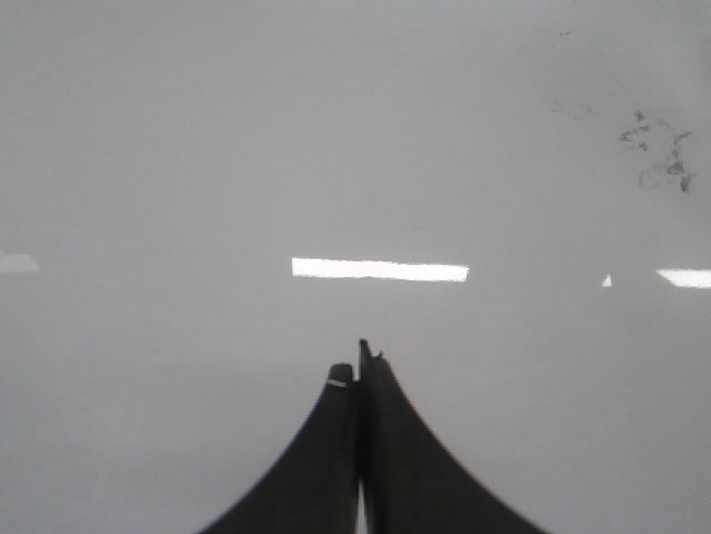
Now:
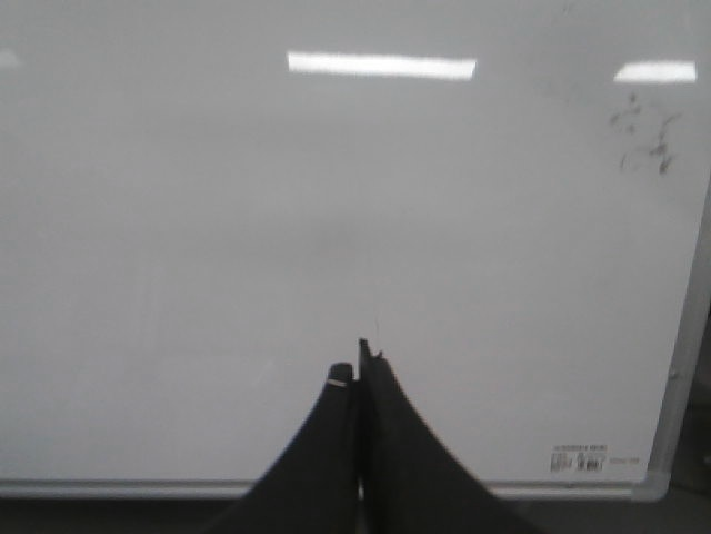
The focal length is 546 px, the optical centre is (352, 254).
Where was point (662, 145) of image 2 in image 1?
[678, 162]
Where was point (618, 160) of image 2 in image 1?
[636, 177]
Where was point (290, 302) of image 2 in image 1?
[287, 330]
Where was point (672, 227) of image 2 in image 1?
[709, 249]
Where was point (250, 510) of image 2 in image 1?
on the gripper
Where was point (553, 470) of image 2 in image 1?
out of view
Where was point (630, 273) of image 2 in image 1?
[673, 301]
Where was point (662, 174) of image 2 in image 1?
[685, 192]
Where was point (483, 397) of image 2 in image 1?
[523, 465]
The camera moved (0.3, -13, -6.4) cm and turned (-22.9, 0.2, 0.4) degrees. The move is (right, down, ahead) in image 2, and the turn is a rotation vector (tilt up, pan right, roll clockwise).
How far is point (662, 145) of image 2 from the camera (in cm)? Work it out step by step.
In image 1: (678, 162)
Lens distortion: small
With the camera's turn undone = (678, 162) rotated by (22.9, -0.2, -0.4) degrees = (729, -96)
Parallax in y = -96 - 145 = -241 px
Pixels from centre = -96 - 254 = -350 px
Depth = (focal length · move down - pixels from centre · move ahead) / parallax = (546 · (-13) - (-350) · (-6.4)) / (-241) = (-7098 - 2240) / (-241) = -9338 / (-241) = 38.7 cm
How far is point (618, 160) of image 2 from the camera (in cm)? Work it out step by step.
In image 1: (636, 177)
Lens distortion: small
With the camera's turn undone = (636, 177) rotated by (22.9, -0.2, -0.4) degrees = (676, -75)
Parallax in y = -75 - 160 = -235 px
Pixels from centre = -75 - 254 = -329 px
Depth = (focal length · move down - pixels from centre · move ahead) / parallax = (546 · (-13) - (-329) · (-6.4)) / (-235) = (-7098 - 2105.6) / (-235) = -9203.6 / (-235) = 39.2 cm
